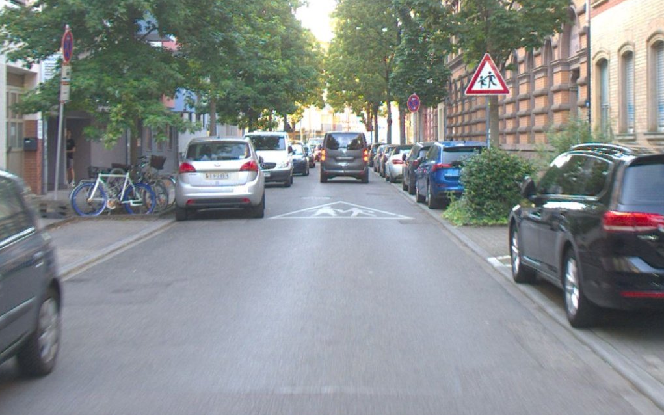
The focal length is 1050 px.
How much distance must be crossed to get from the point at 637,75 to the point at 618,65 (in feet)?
5.37

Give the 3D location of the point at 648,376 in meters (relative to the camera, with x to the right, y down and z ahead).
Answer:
(2.12, 1.08, 7.06)

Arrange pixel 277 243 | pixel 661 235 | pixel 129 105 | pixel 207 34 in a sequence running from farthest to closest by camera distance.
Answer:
pixel 207 34 → pixel 129 105 → pixel 277 243 → pixel 661 235

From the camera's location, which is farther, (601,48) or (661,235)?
(601,48)

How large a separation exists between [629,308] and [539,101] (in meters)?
28.2

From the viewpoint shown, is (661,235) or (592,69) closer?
(661,235)

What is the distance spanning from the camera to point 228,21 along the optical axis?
915 inches

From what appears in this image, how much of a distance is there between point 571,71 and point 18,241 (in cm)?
2667

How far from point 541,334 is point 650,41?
51.1ft

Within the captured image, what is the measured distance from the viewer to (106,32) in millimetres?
22137

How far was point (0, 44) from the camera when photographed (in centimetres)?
2195

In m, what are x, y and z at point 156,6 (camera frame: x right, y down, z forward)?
(-3.44, -3.74, 20.51)

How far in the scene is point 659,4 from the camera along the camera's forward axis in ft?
71.5

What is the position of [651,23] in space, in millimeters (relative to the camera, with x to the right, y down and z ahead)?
(6977, -3814, 22467)

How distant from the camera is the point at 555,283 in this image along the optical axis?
10.7m

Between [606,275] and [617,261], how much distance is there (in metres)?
0.13

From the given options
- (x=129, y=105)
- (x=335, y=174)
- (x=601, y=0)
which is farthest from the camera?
(x=335, y=174)

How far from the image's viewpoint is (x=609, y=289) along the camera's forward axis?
786 cm

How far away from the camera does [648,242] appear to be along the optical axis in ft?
25.4

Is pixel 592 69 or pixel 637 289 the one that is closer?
pixel 637 289

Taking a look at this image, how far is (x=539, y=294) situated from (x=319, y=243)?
5.72m

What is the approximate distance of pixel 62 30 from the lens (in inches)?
847

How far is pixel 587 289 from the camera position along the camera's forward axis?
8383 mm
